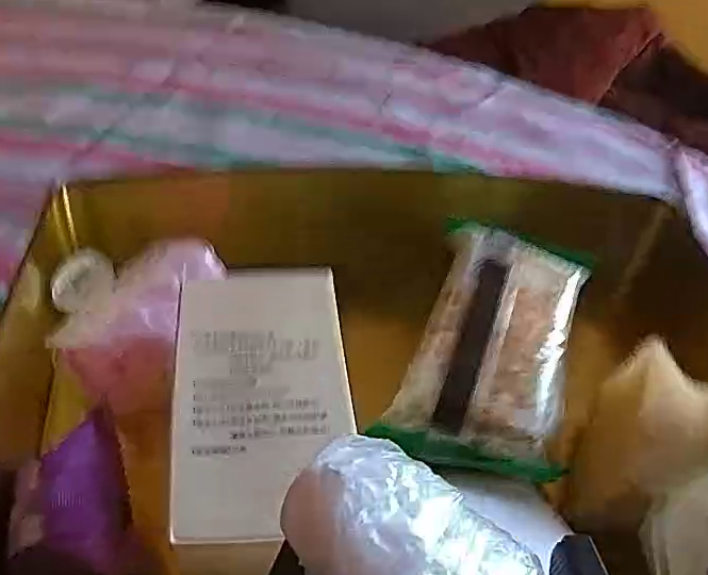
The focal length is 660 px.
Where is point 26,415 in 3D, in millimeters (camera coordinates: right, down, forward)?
(-111, 39, 197)

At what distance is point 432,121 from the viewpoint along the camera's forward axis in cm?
40.4

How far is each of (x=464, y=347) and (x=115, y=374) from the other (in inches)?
4.59

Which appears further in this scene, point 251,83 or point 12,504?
point 251,83

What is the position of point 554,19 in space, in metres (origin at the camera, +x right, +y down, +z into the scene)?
(0.177, -0.254, 0.555)

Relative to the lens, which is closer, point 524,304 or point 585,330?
point 524,304

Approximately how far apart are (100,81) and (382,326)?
0.923 ft

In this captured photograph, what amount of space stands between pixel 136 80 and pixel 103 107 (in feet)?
0.123

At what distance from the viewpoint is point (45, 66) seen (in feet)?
1.398

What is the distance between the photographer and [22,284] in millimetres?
205

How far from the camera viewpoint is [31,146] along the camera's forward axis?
1.153 feet

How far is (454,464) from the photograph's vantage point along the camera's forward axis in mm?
196

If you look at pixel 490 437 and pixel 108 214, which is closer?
pixel 490 437

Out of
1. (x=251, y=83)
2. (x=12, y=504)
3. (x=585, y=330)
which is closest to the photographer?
(x=12, y=504)

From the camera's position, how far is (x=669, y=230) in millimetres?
277

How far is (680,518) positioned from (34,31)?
55.4 cm

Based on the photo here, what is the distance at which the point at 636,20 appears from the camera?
54.6 centimetres

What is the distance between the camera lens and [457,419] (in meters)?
0.198

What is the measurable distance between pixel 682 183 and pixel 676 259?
15.5 cm

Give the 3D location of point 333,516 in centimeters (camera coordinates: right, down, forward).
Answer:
(-0.4, 3.6, 9.8)

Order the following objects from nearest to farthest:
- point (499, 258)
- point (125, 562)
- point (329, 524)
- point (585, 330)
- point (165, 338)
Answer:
point (329, 524), point (125, 562), point (165, 338), point (499, 258), point (585, 330)

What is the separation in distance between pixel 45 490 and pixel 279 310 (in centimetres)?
8.8

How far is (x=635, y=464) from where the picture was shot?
0.610ft
